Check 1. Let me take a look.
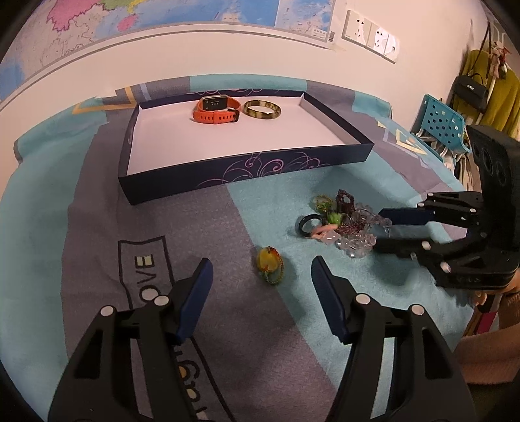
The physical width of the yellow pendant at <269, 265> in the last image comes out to 0.018 m.
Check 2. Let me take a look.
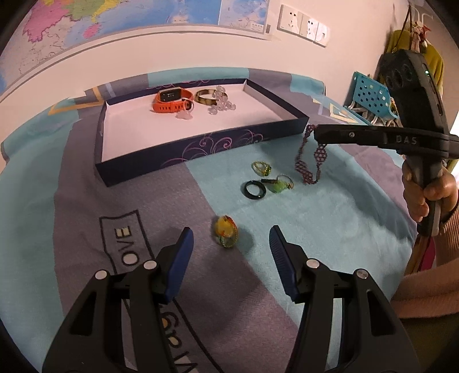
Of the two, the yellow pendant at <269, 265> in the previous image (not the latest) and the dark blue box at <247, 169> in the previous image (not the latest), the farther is the dark blue box.
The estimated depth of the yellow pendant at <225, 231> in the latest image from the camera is 0.133 m.
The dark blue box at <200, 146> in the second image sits 0.183 m from the camera.
